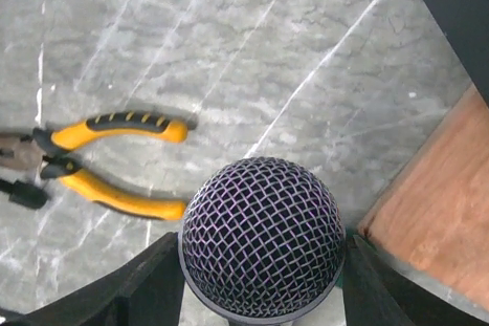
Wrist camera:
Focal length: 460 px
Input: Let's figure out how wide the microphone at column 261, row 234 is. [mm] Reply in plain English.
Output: 48 mm, roughly.
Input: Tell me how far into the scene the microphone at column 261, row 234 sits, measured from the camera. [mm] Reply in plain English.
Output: The camera is 124 mm from the microphone at column 261, row 234.
